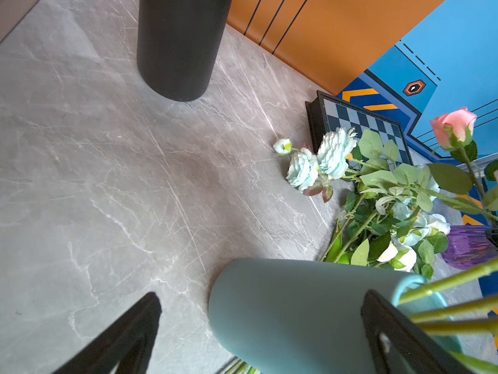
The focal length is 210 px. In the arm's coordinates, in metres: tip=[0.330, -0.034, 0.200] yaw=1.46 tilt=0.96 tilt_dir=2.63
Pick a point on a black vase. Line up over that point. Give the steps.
Black vase: at (177, 48)
Where the gripper would land: (184, 285)
Error right in the image ≈ -0.055 m
Error up in the image ≈ 0.234 m
Image right, in the arm's axes = (cos(yaw), sin(yaw)) = (cos(1.46), sin(1.46)) = (0.111, 0.994)
Image up, in the arm's axes = (-sin(yaw), cos(yaw)) = (-0.994, 0.111)
Move = error right * image right + error up * image up = -0.055 * (0.111, 0.994) + 0.234 * (-0.994, 0.111) = (-0.239, -0.029) m
New position = tip + move = (0.330, -0.034) + (-0.239, -0.029) = (0.091, -0.063) m
Distance to move = sqrt((-0.239)^2 + (-0.029)^2) = 0.241 m
Lined up before moving (within 0.02 m)? 0.241 >= 0.02, so no
